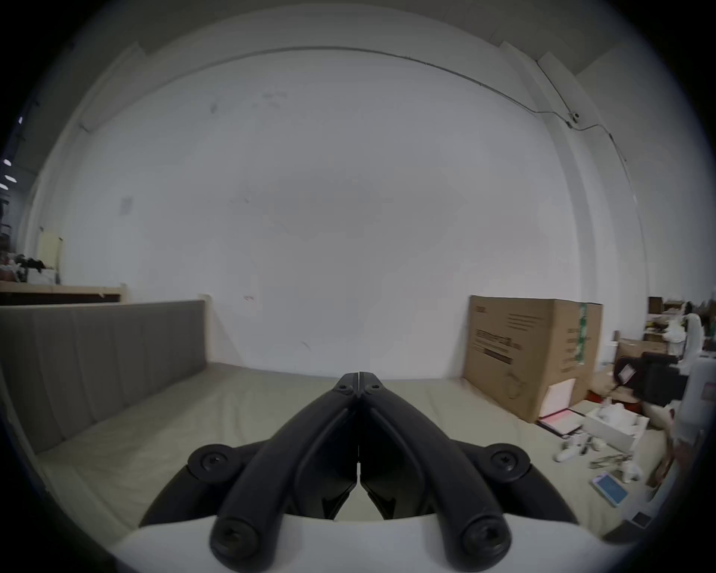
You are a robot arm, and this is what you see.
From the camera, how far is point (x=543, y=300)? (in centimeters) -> Approx. 60.7 centimeters.
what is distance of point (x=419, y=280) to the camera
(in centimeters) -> Approx. 113.7 centimeters.
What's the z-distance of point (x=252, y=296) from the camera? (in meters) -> Approx. 1.057 meters.
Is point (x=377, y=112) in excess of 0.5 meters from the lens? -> Yes.
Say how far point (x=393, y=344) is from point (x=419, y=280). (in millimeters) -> Approx. 379 millimeters.
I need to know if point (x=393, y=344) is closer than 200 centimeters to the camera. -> Yes.
